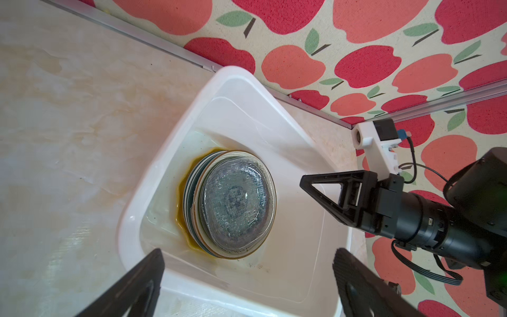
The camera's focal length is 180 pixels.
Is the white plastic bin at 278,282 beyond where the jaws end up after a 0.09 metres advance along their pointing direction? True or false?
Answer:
True
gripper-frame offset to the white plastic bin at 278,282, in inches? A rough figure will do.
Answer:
Right: 2 inches, down: 11 inches and forward: 6 inches
